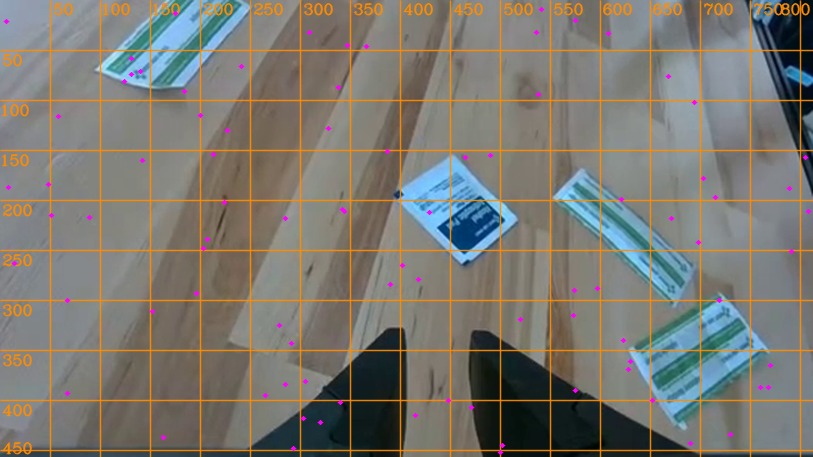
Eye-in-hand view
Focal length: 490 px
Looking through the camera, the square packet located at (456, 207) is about 24.8 cm away.
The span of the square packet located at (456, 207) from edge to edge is 5.1 cm.
